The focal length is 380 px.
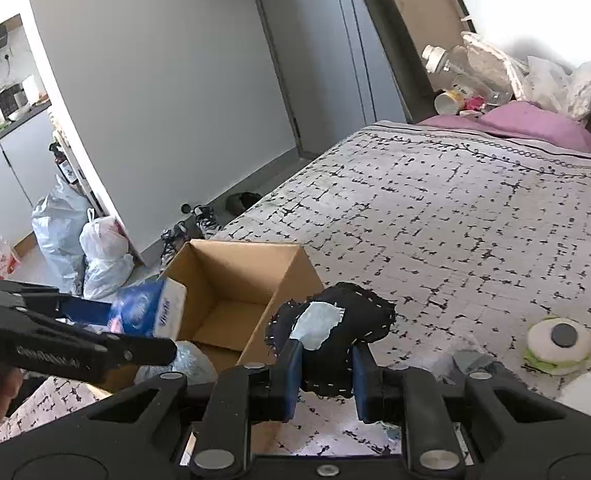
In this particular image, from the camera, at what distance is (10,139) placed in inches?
74.93

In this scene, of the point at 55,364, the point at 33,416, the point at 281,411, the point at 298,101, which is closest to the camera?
the point at 281,411

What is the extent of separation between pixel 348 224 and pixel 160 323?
352 millimetres

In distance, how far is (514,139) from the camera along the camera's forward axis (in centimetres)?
58.4

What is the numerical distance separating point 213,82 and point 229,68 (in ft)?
0.344

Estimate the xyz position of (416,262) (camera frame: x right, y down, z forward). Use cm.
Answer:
(14.2, 2.6, 43.5)

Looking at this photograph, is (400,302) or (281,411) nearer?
(281,411)

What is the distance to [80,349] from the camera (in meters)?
0.162

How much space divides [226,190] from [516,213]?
55.59 inches

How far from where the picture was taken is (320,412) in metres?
0.319

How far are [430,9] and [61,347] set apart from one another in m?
1.090

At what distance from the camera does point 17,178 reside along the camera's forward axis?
201.2 cm

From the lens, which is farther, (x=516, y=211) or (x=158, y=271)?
(x=158, y=271)

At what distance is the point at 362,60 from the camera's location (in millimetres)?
1334

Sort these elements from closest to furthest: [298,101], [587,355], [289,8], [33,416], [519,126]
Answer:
[587,355]
[33,416]
[519,126]
[289,8]
[298,101]

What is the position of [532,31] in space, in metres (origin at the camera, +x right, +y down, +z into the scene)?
(0.655, -0.610, 0.813)

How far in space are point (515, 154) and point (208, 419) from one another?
633mm

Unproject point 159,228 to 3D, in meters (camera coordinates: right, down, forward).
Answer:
(-0.567, -0.051, 1.531)

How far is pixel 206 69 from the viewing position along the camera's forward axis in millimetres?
1459

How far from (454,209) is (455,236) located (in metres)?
0.058

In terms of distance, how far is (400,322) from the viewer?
374mm

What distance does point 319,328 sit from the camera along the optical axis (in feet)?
0.465

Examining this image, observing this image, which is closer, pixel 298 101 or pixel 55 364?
pixel 55 364
